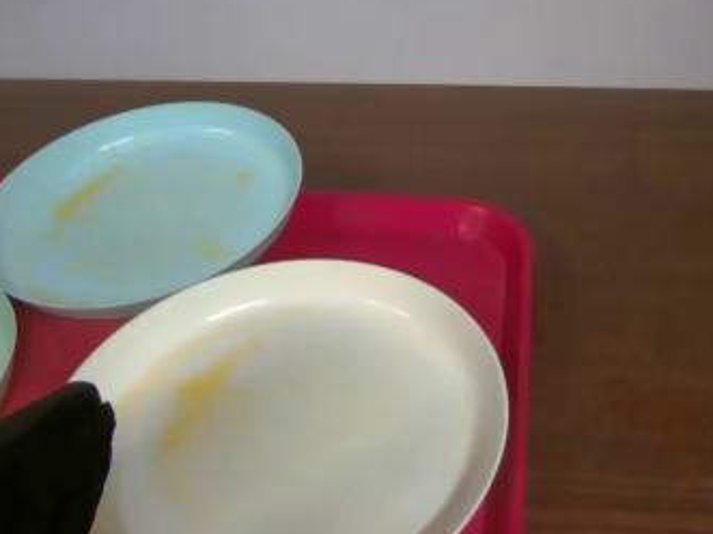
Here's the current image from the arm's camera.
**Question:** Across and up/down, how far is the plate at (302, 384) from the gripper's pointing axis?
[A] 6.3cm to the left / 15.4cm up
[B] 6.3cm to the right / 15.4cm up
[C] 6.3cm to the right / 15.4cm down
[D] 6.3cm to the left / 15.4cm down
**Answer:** D

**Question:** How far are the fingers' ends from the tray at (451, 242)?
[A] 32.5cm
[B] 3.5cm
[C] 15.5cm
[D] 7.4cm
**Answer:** A

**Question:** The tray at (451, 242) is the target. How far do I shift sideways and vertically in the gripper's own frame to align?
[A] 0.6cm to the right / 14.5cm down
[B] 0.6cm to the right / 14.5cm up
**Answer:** A

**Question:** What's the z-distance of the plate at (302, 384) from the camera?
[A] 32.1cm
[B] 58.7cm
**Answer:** A

